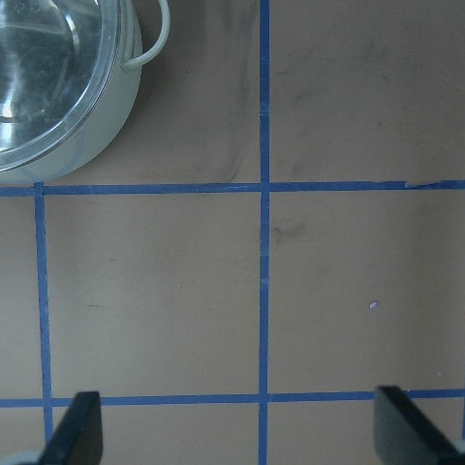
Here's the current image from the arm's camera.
The lid located at <14, 96> sits on which side of the fingers, left or right?
A: right B: left
Answer: B
For alignment with the lid located at <14, 96>, how much vertical motion in the tool frame does the gripper need?
A: 158 millimeters down B: 158 millimeters up
Answer: B
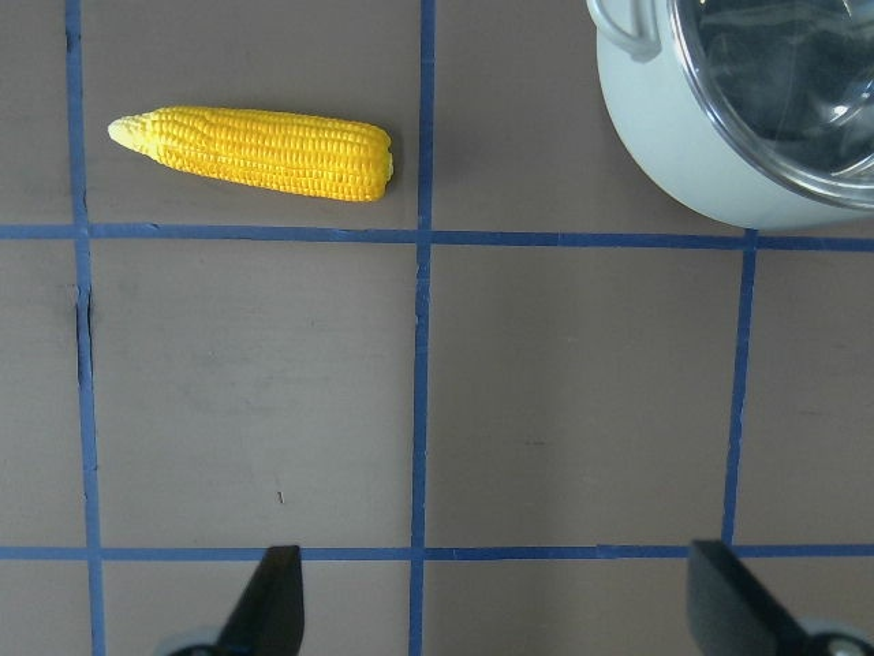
The pot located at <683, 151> sits on which side of the fingers, left or right?
A: right B: left
Answer: A
For alignment with the corn, how much vertical motion in the tool frame does the gripper need?
A: 143 millimeters up B: 143 millimeters down
Answer: A
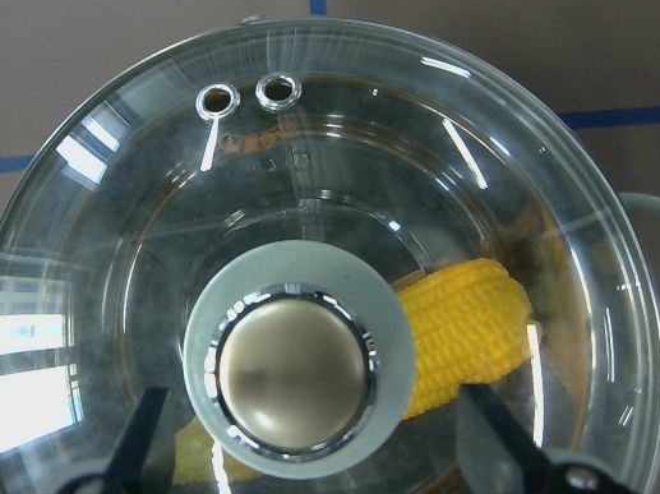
For alignment with the knob, how much vertical motion in the tool frame does the gripper need? (Unit: millimetres)
Answer: 14 millimeters up
